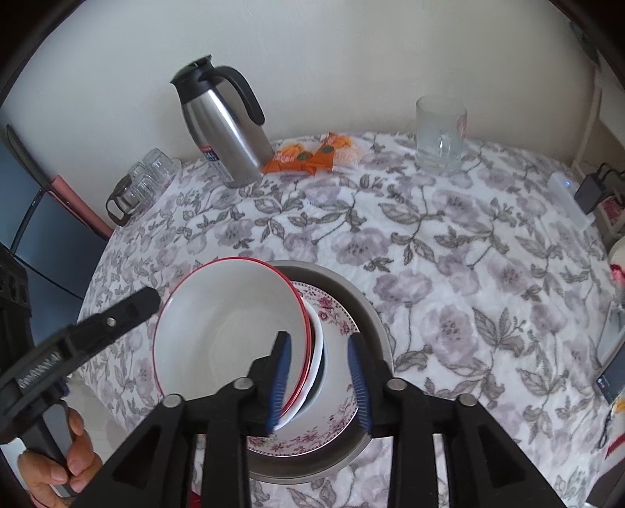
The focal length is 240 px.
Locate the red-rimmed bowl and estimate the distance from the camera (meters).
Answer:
[226, 328], 0.179 meters

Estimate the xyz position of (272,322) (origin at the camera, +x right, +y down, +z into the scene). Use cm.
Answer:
(-3.3, 3.5, 17.5)

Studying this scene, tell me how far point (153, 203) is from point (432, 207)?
2.206ft

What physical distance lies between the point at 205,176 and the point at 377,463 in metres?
0.654

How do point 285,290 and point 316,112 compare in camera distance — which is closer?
point 285,290

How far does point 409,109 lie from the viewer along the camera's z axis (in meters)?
0.381

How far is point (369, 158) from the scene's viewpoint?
0.387m

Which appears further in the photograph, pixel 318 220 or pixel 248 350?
pixel 318 220

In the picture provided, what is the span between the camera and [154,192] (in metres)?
0.527

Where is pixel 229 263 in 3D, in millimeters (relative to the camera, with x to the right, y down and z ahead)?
(-60, -8, 158)

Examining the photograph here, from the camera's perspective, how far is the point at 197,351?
0.508ft

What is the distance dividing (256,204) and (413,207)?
0.256 meters

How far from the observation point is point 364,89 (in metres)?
0.370

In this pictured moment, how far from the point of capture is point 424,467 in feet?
0.140

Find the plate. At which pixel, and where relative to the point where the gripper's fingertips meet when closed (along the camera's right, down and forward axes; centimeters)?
(332, 414), offset (1.4, 9.5, 7.2)

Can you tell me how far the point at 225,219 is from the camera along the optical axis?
0.408 m

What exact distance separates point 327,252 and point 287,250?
61 mm

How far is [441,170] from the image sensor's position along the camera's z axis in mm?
324

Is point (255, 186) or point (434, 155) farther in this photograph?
point (255, 186)
